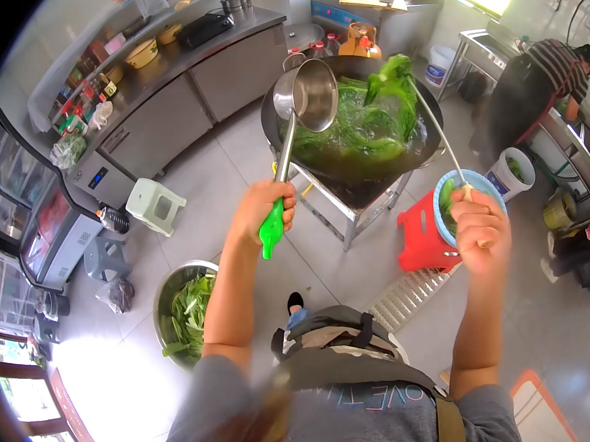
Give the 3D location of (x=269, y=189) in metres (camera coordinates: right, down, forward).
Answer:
(-0.034, -0.042, 0.317)

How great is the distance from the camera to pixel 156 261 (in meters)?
1.475

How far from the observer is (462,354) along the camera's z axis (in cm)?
25.5

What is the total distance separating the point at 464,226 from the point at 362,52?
1563 millimetres

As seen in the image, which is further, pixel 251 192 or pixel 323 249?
pixel 323 249

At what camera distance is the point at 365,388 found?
0.757ft

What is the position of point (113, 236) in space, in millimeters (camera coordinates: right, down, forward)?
(-1420, 103, 1461)

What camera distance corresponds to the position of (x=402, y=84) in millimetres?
565

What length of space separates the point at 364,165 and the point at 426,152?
217mm

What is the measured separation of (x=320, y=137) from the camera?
73.1cm

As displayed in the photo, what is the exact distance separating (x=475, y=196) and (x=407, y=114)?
17.92 inches

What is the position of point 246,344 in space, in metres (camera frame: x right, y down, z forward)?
(-0.084, 0.194, 0.340)

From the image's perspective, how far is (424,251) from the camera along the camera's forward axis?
3.409 ft

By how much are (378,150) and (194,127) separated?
133.1 centimetres

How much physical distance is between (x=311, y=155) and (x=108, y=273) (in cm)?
181.4

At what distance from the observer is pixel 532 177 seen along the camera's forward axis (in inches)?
41.52

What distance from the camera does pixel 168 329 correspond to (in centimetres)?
132.6

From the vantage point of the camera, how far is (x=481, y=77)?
59.32 inches

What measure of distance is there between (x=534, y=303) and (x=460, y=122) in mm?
1713
